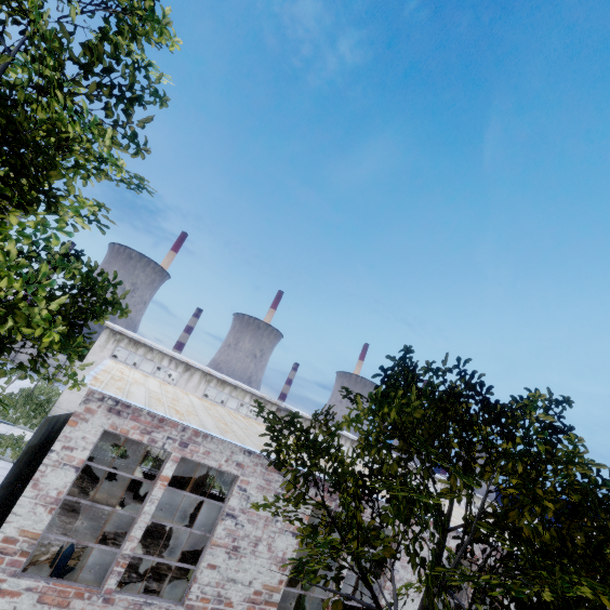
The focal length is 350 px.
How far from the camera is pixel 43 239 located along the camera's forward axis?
600cm

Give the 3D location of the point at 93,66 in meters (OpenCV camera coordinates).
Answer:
(-3.11, -3.52, 5.33)

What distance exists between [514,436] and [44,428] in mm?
10605

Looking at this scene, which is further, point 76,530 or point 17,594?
point 76,530

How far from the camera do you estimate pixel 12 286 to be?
5.41 metres

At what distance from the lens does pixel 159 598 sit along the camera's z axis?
8.45m

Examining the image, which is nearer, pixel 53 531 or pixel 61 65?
pixel 61 65

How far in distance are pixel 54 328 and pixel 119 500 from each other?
1537cm

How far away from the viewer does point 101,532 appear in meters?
13.0

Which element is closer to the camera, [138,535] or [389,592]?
[138,535]

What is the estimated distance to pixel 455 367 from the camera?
5572 millimetres

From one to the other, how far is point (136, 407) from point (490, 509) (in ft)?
172

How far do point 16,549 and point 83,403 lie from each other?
306cm

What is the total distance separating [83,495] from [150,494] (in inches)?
392

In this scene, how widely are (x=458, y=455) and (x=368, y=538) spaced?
126 inches

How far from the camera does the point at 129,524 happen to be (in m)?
14.6

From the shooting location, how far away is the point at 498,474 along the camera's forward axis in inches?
189

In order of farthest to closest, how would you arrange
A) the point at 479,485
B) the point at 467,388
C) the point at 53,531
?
the point at 53,531, the point at 479,485, the point at 467,388

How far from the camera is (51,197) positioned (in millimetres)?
4381

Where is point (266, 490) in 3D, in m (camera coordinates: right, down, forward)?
(-1.07, 5.34, 9.87)

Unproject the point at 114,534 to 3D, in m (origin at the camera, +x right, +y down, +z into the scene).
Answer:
(-7.15, 8.70, 13.19)

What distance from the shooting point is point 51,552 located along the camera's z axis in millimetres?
9991

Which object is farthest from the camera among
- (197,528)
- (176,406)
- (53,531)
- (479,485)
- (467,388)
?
(197,528)
